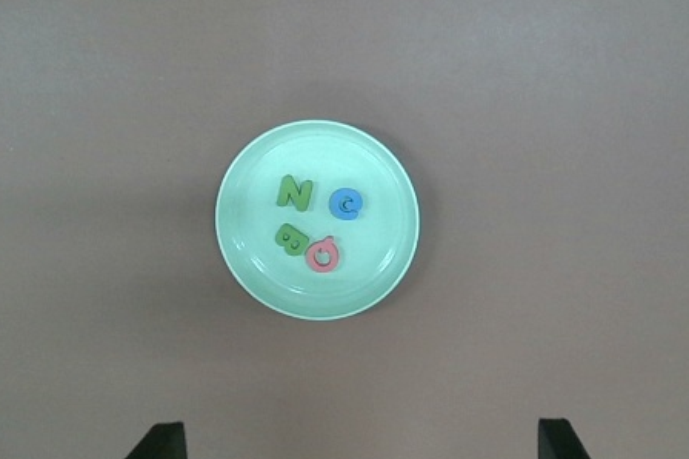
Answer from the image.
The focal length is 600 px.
- Express, in the camera's frame, the shift needed to bring the mint green plate at (317, 207) to the location of the green letter at (291, 191): left/right, up/down, forward/back. Report lengths in centimetres. Positive means right and down and forward.
= -2.5, -1.5, -0.4
- Is the width of the mint green plate at (317, 207) greater than 40 cm? Write 1 for yes and 0 for no.
= 0
